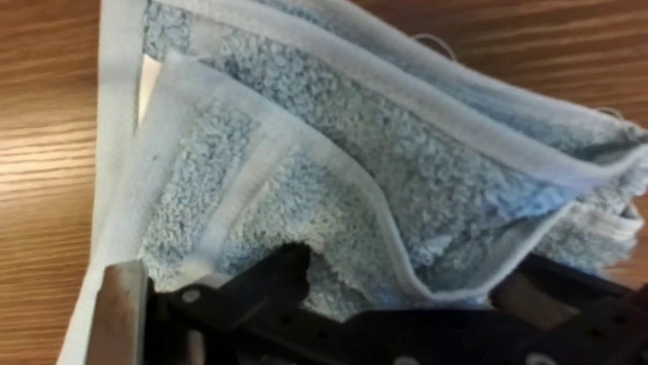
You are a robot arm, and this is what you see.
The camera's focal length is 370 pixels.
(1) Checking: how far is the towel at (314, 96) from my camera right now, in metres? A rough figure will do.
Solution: 0.12 meters
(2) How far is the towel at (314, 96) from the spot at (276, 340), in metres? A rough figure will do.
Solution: 0.07 meters
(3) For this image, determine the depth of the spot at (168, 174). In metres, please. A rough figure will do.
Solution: 0.13 meters
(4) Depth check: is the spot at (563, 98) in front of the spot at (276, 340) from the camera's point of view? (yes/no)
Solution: no
